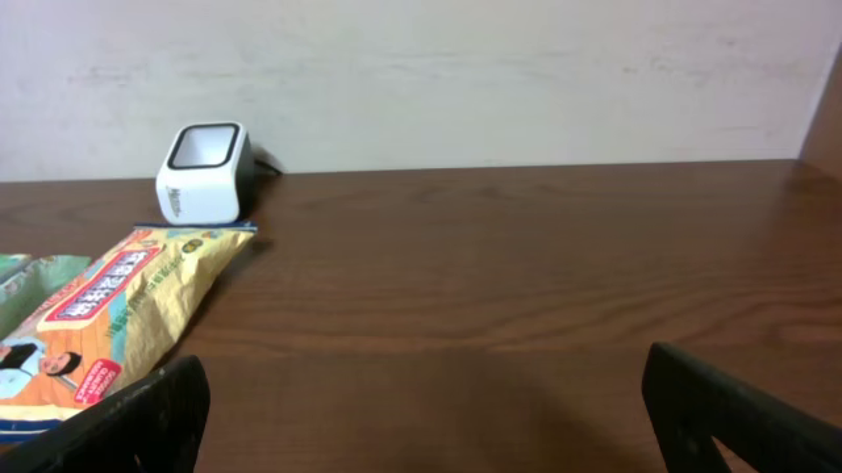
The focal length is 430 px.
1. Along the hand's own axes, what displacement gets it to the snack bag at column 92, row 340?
left by 0.215 metres, then down by 0.109 metres, then forward by 0.152 metres
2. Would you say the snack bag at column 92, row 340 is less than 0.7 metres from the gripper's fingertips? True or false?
true
